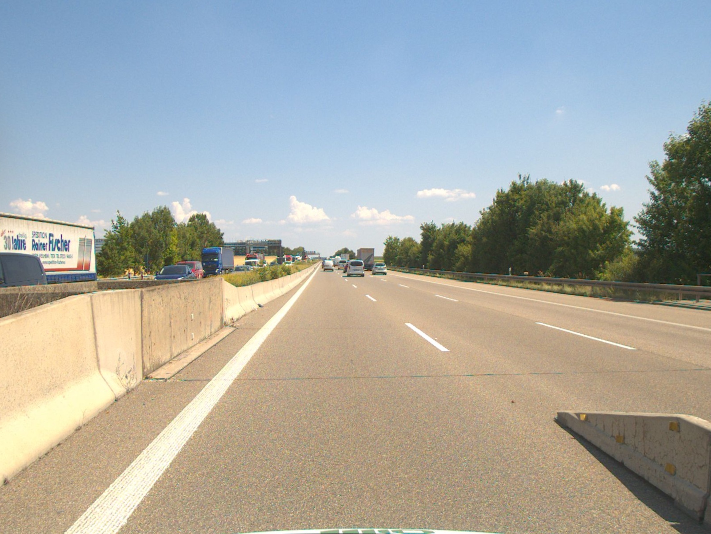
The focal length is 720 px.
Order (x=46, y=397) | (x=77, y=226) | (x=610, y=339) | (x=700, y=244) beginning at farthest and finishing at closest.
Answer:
(x=77, y=226), (x=700, y=244), (x=610, y=339), (x=46, y=397)

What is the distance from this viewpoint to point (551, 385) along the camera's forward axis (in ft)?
30.9

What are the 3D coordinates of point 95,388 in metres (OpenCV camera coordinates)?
(-2.70, 1.20, 7.41)

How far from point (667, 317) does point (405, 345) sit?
460 inches

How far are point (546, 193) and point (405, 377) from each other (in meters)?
53.7

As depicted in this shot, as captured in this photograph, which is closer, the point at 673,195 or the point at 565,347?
the point at 565,347

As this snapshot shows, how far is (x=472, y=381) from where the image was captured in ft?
31.8

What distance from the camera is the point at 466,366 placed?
11103mm

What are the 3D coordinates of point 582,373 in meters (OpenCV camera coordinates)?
(3.32, 1.48, 10.58)

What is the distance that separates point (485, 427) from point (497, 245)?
206 ft

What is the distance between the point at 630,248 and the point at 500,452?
119 ft

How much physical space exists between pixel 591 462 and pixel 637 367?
5956mm

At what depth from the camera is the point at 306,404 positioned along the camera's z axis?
7.96 meters

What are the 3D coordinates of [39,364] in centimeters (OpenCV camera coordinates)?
(-270, 79, 607)

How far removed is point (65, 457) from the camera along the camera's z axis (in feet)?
18.6

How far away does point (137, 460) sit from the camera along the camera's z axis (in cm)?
567

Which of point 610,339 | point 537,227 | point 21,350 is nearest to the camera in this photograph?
point 21,350

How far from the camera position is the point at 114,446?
605cm

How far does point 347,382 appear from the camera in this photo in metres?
9.59

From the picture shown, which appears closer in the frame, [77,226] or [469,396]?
[469,396]

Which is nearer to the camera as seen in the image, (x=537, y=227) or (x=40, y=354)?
(x=40, y=354)

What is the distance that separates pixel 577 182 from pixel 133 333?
167 feet

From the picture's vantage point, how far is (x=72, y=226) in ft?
132
